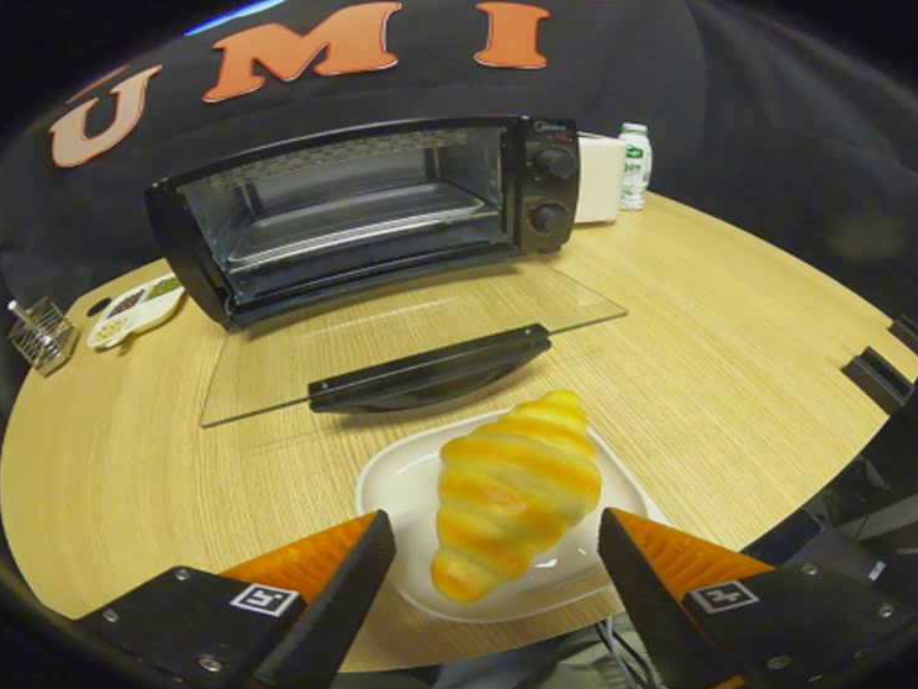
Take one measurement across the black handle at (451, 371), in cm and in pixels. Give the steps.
Real span: about 15.1 cm
Endpoints: (312, 409), (552, 345)
Span in pixels = sqrt((552 - 312)^2 + (409 - 345)^2) = 248 px
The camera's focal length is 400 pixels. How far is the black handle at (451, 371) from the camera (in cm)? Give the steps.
Depth = focal length * real span / span in pixels = 400 * 15.1 / 248 = 24.4 cm
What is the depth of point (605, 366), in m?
0.289
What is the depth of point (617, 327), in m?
0.323
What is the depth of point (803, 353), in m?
0.302
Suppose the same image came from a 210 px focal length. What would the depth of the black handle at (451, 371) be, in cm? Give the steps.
Depth = focal length * real span / span in pixels = 210 * 15.1 / 248 = 12.8 cm
